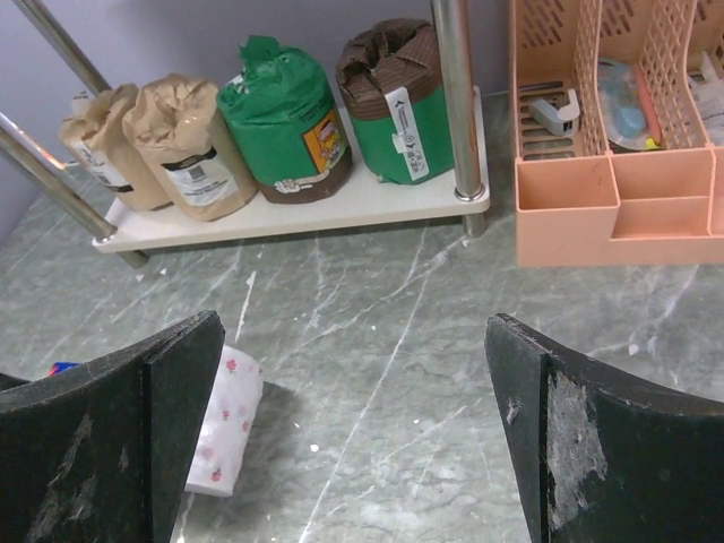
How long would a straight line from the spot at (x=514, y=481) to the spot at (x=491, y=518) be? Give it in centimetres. 3.4 centimetres.
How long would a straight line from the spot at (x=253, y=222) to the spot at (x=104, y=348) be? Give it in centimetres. 25.2 centimetres.
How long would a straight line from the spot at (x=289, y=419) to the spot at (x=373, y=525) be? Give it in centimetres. 12.6 centimetres.
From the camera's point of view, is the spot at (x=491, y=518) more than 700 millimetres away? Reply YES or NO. NO.
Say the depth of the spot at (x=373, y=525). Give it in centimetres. 36.3 centimetres.
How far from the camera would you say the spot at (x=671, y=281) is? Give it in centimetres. 41.4 centimetres.
